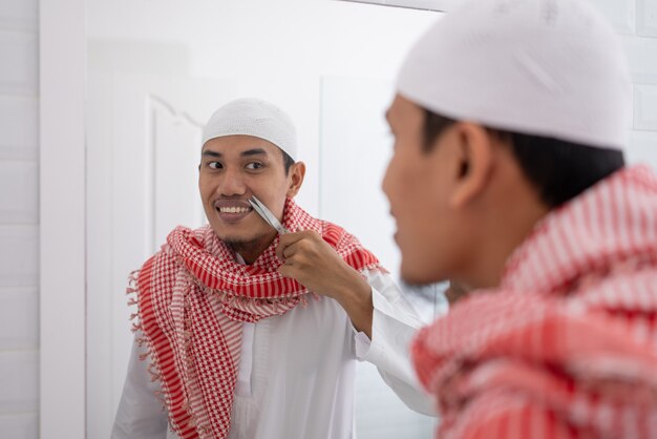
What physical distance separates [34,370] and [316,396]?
0.47m

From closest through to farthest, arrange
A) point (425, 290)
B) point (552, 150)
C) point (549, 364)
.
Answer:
point (549, 364)
point (552, 150)
point (425, 290)

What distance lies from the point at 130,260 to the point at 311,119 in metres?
0.40

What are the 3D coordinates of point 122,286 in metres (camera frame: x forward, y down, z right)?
(0.97, 0.11, -0.36)

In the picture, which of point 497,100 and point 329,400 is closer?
point 497,100

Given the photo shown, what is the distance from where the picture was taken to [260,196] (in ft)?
3.04

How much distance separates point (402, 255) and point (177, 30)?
0.70 meters

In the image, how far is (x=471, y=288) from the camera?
0.48m

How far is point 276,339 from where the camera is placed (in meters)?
0.95

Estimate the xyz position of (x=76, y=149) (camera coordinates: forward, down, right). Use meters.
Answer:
(0.93, -0.11, -0.41)

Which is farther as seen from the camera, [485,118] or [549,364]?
[485,118]

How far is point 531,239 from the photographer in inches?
14.5

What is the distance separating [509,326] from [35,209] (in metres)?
0.86

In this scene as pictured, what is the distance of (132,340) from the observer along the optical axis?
0.97 m

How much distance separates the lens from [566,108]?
38cm

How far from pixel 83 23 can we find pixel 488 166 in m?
0.80

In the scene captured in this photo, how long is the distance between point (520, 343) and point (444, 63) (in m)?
0.21

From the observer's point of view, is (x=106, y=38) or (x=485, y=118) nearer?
(x=485, y=118)

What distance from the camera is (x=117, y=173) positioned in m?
0.97

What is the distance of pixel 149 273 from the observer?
0.96 metres

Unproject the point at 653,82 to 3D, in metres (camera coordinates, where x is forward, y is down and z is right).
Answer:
(1.27, -0.31, 0.73)

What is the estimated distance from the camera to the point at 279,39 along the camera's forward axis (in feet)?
3.31

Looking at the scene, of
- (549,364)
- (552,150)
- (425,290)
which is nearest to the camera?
(549,364)
